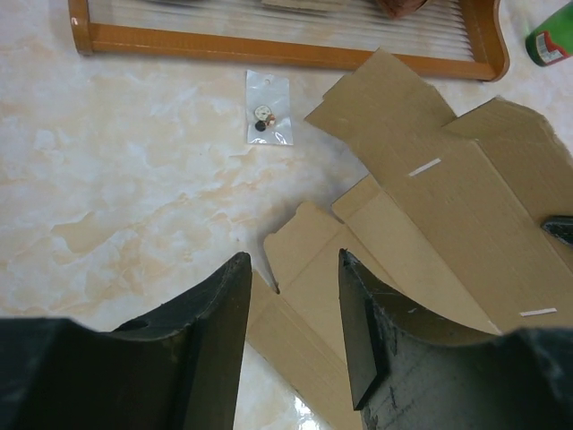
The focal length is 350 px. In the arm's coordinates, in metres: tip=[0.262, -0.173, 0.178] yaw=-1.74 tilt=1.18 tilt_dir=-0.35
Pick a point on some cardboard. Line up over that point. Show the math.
Cardboard: pixel (454, 199)
Spot straight below the gripper: (219, 286)
Error right in the image ≈ 0.180 m
Error up in the image ≈ 0.073 m
Image right, in the arm's axes = (cos(yaw), sin(yaw)) = (cos(-1.74), sin(-1.74)) = (-0.168, -0.986)
Image up, in the arm's axes = (-sin(yaw), cos(yaw)) = (0.986, -0.168)
Move = error right × image right + error up × image up = 0.180 × (-0.168, -0.986) + 0.073 × (0.986, -0.168) = (0.042, -0.190) m
Goal = tip + move = (0.262, -0.173) + (0.042, -0.190) = (0.304, -0.363) m
Distance to move = √(0.042² + (-0.190)²) = 0.195 m
Lined up to begin with (within 0.02 m)? 0.195 ≥ 0.02, so no
